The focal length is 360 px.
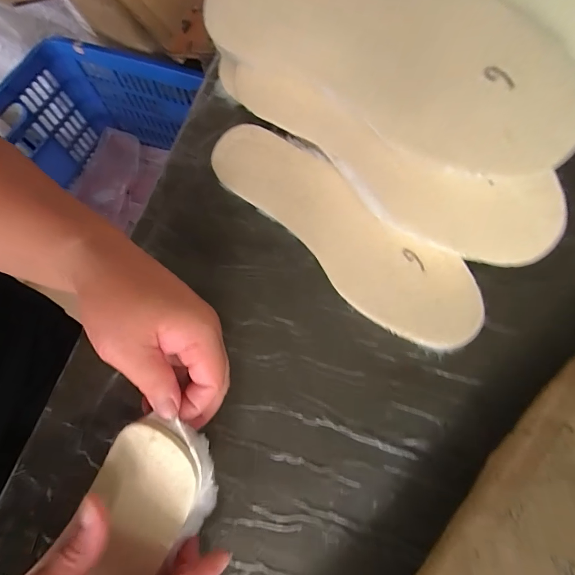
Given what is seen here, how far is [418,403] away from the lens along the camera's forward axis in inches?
10.88

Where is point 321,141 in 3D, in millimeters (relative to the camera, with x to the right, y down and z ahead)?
(27, -118, 288)

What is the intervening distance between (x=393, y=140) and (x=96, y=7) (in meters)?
0.741

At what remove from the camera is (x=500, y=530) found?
205 mm

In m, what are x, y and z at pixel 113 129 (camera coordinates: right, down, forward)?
(-0.453, -0.410, 0.928)

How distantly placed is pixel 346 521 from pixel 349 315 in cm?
15.1

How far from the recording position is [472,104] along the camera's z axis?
0.743 ft

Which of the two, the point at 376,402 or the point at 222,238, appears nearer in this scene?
the point at 376,402

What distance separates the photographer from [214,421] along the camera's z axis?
10.90 inches

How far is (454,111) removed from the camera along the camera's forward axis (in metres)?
0.230

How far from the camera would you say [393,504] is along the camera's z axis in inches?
10.05

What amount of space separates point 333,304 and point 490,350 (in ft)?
0.430

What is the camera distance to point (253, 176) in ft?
1.100

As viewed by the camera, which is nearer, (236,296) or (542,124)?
(542,124)

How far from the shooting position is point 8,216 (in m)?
0.219

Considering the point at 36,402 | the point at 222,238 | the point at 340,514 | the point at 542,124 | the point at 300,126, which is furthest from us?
the point at 36,402

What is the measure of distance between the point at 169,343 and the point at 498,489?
21.7cm

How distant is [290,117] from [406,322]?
191mm

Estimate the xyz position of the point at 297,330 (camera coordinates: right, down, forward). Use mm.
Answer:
(8, 36, 300)

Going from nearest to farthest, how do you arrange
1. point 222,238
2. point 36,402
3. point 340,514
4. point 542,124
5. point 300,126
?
1. point 542,124
2. point 340,514
3. point 300,126
4. point 222,238
5. point 36,402

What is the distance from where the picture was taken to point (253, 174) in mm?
335

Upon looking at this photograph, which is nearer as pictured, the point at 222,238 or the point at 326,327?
the point at 326,327

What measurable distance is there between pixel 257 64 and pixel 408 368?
0.905 feet
